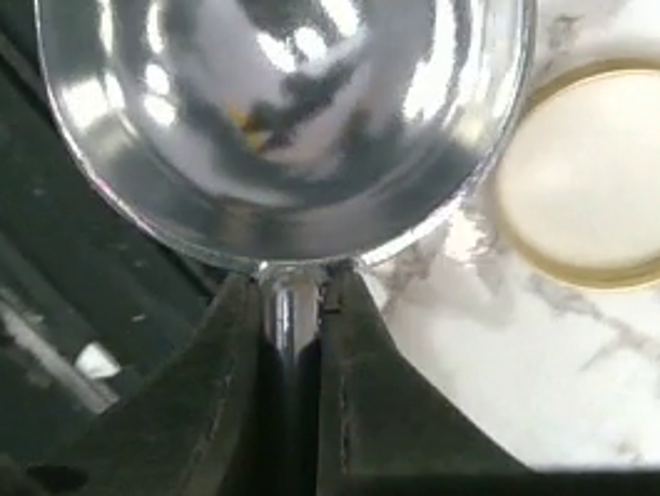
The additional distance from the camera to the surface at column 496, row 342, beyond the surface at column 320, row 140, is 26 centimeters.
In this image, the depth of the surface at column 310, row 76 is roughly 12 centimeters.
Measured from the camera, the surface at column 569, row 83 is 32 centimeters away.
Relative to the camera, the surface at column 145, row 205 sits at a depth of 11 centimeters.
